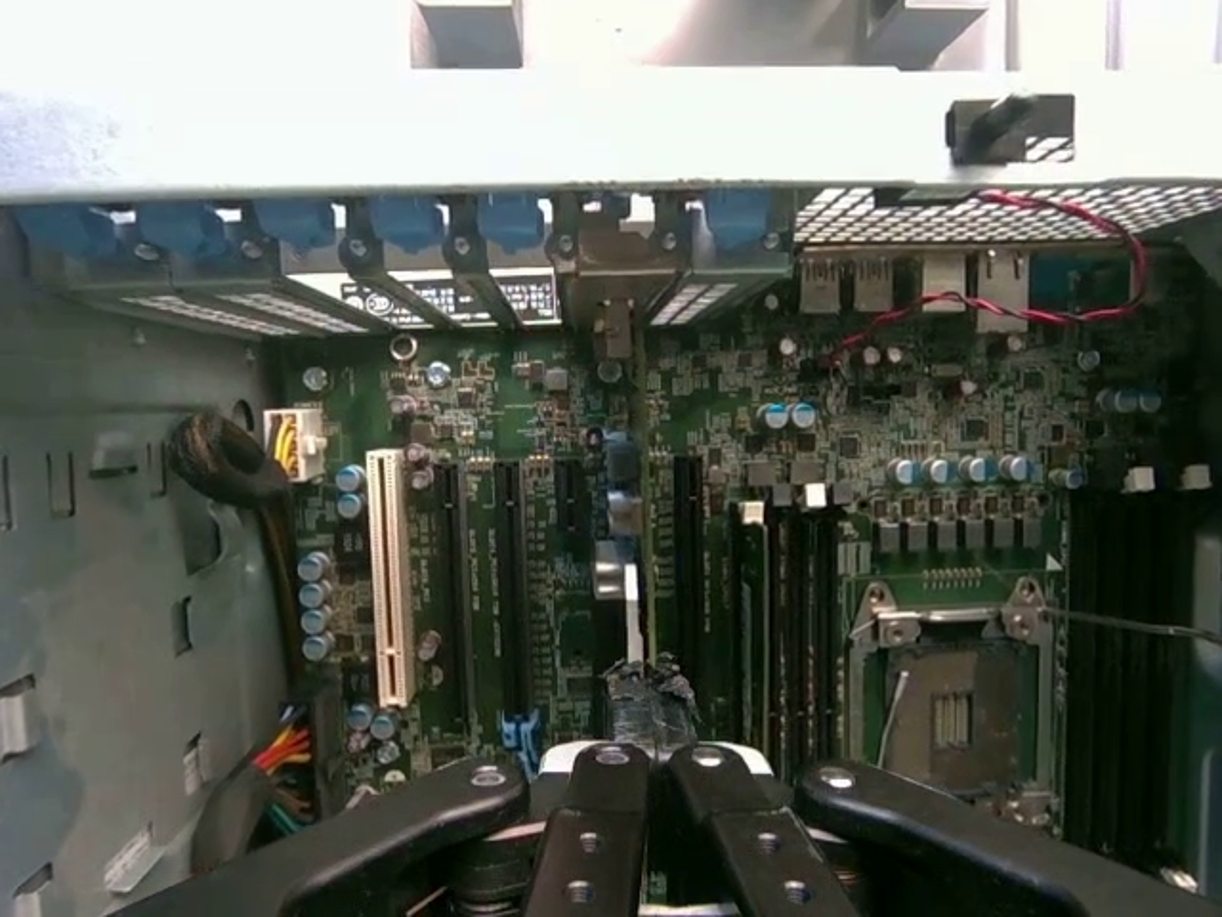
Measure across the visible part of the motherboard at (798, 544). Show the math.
Real size ~ 27.3 cm
Edges: (299, 542), (1069, 546)
Apparent size = sqrt((1069 - 299)**2 + (546 - 542)**2) = 770 px
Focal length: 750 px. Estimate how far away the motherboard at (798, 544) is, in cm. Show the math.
Depth = focal length * real size / apparent size = 750 * 27.3 / 770 = 26.6 cm
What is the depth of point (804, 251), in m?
0.229
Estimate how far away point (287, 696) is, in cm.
26.3
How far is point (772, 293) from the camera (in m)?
0.251
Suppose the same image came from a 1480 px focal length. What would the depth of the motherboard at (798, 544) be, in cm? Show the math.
Depth = focal length * real size / apparent size = 1480 * 27.3 / 770 = 52.5 cm
